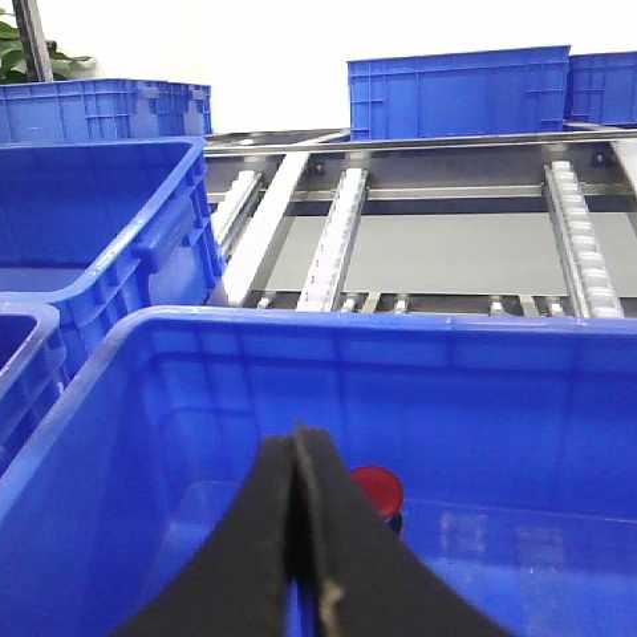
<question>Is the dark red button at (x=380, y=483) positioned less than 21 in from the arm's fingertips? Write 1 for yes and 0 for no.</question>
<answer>1</answer>
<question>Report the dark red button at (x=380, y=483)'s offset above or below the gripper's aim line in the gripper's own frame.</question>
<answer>down: 6.8 in</answer>
